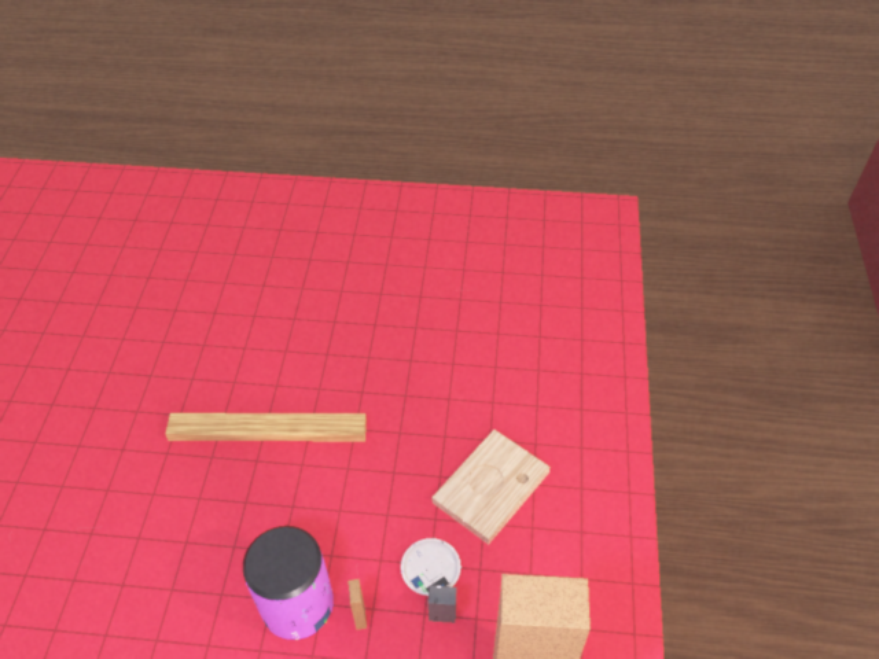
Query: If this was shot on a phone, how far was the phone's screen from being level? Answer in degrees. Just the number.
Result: 39
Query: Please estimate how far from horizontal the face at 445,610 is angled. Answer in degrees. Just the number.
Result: 89
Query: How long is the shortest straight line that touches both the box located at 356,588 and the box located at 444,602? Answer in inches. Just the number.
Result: 2.5
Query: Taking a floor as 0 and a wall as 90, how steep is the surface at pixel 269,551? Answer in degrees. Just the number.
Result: 0
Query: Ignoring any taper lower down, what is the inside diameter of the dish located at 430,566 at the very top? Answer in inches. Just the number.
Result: 2.3
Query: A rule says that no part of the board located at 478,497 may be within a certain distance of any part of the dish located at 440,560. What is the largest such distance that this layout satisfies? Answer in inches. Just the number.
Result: 1.2
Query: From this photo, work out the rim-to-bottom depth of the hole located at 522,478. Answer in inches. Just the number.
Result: 0.3
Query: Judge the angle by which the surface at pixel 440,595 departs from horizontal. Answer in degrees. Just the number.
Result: 1
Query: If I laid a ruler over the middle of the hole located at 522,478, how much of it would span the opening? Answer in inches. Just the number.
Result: 0.5
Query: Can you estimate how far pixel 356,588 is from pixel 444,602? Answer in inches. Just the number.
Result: 3.4
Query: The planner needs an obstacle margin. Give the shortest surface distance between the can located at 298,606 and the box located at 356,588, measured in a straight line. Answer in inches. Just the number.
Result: 0.9
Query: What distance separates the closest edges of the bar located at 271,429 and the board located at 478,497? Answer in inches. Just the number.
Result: 4.4
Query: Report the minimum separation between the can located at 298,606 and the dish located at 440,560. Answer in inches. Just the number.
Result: 2.9
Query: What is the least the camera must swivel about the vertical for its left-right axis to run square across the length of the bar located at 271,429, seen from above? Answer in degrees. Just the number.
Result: 89
